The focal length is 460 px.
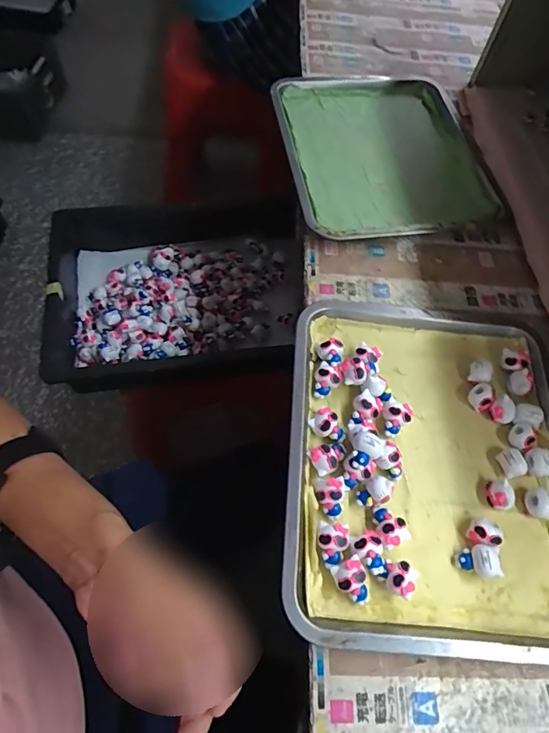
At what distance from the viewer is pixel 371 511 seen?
0.390 meters

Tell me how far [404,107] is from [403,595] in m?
0.638

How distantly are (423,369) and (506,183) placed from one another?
306 mm

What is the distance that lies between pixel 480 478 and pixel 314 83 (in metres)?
0.599

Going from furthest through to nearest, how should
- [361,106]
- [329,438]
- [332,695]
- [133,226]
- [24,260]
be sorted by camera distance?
[24,260]
[133,226]
[361,106]
[329,438]
[332,695]

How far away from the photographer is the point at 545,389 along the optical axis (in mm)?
454

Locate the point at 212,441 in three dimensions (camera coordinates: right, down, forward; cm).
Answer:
(-9.4, 11.3, 69.7)

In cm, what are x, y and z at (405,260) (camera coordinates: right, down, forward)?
(15.3, -12.3, 53.4)

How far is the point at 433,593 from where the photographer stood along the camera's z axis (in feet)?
1.220

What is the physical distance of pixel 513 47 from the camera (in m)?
0.661

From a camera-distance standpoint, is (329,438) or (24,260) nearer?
(329,438)

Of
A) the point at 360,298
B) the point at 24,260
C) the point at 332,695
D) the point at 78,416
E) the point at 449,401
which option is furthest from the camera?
the point at 24,260

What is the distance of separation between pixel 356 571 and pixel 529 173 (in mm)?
557

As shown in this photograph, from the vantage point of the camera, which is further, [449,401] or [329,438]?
[449,401]

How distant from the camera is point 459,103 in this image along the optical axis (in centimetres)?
68.5

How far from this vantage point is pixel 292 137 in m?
0.605

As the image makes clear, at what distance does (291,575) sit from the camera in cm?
35.0

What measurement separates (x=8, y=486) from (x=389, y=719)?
0.324m

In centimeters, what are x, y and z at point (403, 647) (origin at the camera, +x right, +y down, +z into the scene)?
(9.5, 20.7, 33.8)

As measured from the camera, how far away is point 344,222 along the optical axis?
54.9 cm

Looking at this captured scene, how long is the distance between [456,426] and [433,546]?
0.117 m

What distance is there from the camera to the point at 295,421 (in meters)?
0.403

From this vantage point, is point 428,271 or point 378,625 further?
point 428,271
